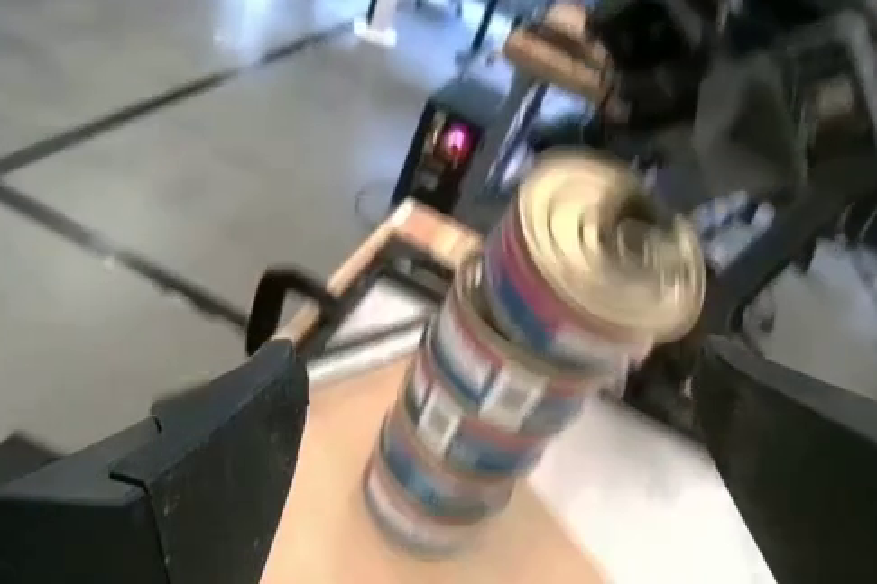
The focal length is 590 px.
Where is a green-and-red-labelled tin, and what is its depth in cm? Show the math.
Pixel: (526, 397)
Opposite edges: (443, 305), (568, 424)
Apparent span = sqrt((568 - 443)**2 + (424 - 305)**2) = 173 px
True span ~ 7.5 cm
Distance = focal length * true span / apparent span = 590 * 7.5 / 173 = 25.6 cm
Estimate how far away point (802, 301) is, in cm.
286.6
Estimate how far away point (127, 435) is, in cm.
6.8
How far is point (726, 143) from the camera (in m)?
0.25
